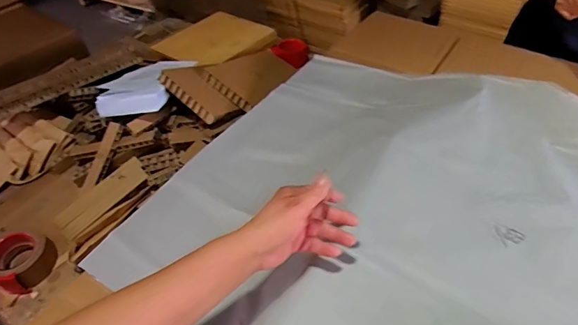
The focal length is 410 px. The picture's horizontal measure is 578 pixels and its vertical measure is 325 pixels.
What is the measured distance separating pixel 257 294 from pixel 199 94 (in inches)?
19.51

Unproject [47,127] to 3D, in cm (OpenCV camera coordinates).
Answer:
(-57.0, -8.3, 97.4)

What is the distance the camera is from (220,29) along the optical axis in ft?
4.16

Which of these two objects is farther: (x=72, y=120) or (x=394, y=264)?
(x=72, y=120)

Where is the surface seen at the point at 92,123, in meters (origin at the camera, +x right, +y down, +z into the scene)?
(-0.457, -0.091, 0.958)

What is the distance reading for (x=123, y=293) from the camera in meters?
0.37

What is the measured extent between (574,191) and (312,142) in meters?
0.43

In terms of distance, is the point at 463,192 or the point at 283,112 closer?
the point at 463,192

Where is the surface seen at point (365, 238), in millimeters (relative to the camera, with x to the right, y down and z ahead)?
(106, 107, 566)

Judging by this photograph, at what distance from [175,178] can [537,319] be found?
577 millimetres

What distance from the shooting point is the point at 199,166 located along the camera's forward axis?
0.74 metres

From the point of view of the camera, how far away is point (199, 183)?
0.73m

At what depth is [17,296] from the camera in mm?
717

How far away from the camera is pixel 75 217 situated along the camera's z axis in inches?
32.38

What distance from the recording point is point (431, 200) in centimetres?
60.3

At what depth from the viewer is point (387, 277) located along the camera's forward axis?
52.8 cm

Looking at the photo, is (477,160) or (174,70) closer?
(477,160)

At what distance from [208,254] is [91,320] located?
0.11m

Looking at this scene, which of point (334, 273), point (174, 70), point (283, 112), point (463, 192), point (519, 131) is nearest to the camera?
point (334, 273)

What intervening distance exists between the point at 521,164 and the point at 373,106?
0.27 meters

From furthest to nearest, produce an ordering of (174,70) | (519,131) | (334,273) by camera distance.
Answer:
(174,70) → (519,131) → (334,273)

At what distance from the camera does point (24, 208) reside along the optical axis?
33.00 inches

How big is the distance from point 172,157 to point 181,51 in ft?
1.39
